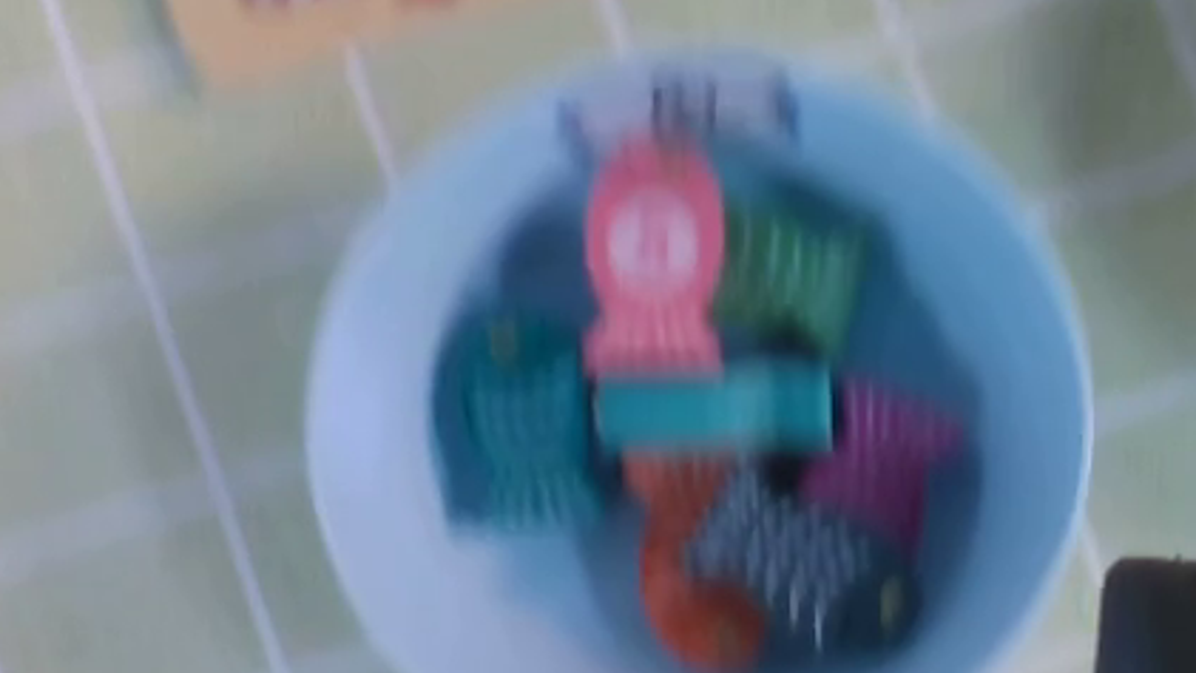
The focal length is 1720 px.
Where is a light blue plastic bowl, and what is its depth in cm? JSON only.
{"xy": [387, 489], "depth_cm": 27.9}
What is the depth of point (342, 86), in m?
0.31
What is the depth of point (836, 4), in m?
0.31
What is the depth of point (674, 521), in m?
0.29
